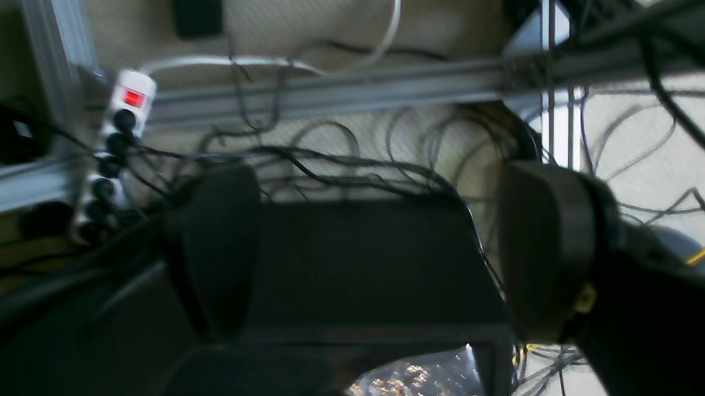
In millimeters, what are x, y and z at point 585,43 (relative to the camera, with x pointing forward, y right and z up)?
(440, 250, 166)

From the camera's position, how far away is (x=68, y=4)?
0.77 metres

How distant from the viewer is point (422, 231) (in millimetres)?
525

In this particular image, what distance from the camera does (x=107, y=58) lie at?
80.3 cm

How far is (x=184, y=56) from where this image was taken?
0.77 meters

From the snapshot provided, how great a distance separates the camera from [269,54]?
2.504 feet

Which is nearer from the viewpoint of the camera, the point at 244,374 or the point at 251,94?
the point at 244,374

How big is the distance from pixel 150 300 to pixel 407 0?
717 millimetres

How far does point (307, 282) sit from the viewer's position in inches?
15.45

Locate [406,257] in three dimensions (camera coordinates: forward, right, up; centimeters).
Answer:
(43.4, 5.7, -6.3)

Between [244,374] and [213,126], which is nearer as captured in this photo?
[244,374]

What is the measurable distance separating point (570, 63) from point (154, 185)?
710 mm

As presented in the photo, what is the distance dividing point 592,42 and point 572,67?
0.261 ft

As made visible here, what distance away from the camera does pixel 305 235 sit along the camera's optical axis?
1.824 ft

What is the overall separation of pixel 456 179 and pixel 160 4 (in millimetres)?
591

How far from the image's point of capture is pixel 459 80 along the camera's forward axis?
2.250 feet

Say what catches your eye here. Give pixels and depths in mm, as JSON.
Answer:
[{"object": "power strip", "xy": [112, 155], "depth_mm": 736}]
